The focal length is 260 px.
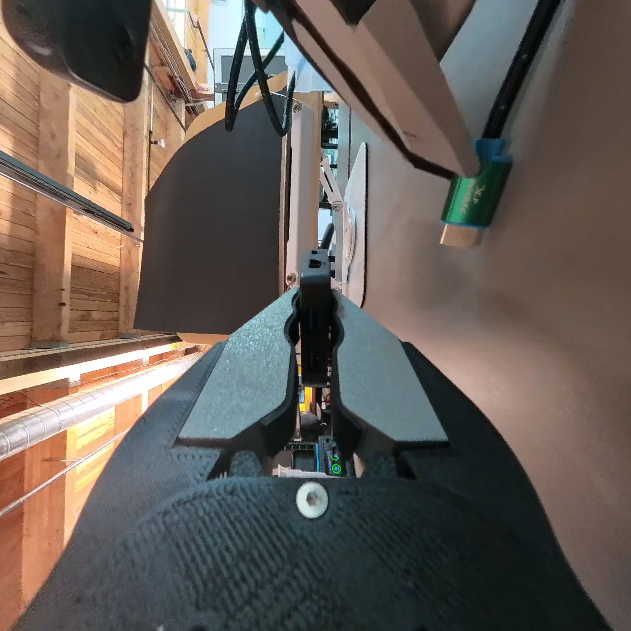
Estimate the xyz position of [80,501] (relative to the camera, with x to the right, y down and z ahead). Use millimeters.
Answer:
(-2837, 2245, 3198)

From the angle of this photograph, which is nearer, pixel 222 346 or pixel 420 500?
pixel 420 500

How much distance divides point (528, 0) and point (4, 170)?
3.192m

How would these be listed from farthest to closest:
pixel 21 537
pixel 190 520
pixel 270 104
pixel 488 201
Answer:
pixel 21 537
pixel 270 104
pixel 488 201
pixel 190 520

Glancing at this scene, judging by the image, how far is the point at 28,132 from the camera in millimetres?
2535

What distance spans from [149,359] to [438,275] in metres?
4.742

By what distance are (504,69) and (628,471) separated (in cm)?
15.0

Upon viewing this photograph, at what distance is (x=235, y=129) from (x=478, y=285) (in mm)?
359

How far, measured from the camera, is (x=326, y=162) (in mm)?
343

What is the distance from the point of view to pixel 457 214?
11.8 centimetres

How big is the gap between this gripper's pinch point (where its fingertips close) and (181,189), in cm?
38.1

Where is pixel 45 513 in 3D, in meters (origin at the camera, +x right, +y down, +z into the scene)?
(-2.610, 1.914, 2.559)

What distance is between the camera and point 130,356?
302.2 cm

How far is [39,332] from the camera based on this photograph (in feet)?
8.470

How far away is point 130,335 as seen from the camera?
12.656 ft

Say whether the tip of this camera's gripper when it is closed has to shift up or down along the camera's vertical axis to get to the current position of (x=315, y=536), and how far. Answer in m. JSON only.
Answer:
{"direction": "down", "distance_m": 0.053}

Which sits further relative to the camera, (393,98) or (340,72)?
(340,72)

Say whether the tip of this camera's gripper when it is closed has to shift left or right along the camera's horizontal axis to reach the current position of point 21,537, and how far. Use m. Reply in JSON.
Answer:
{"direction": "left", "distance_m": 2.809}

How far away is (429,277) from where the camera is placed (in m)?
0.173

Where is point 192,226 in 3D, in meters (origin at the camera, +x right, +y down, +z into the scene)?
(-0.180, -0.130, 0.389)

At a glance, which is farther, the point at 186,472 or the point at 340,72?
the point at 340,72

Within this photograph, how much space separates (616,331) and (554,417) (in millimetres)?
34

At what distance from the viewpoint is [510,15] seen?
10.9 cm

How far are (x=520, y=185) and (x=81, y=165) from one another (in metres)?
4.513

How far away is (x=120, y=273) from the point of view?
3.869m

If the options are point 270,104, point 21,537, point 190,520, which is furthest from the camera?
point 21,537

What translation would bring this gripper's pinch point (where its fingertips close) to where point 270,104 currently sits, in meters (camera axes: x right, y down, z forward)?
(-0.036, -0.157, 0.064)
